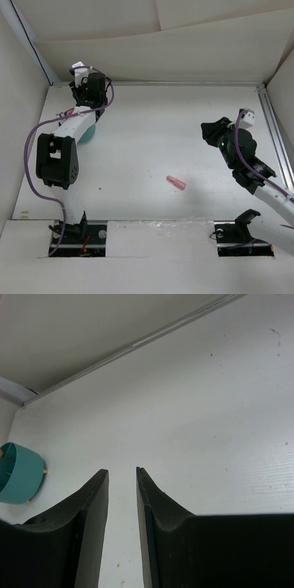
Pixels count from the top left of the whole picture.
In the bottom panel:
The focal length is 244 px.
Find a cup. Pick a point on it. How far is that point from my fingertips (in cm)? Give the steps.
Where the fingertips would meet: pixel (122, 473), depth ~ 14.9 cm
Cup: pixel (13, 472), depth ~ 54.2 cm
Ahead = object depth - fingertip depth = 54.2 - 14.9 = 39.3 cm
Right of the fingertips ~ -25.7 cm
Down from the fingertips ~ 4.9 cm
Total distance = sqrt(ahead**2 + right**2 + down**2) = sqrt(39.3**2 + (-25.7)**2 + 4.9**2) = 47.2 cm
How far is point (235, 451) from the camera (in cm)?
36.6
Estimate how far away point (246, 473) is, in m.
0.344
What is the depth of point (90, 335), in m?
0.639
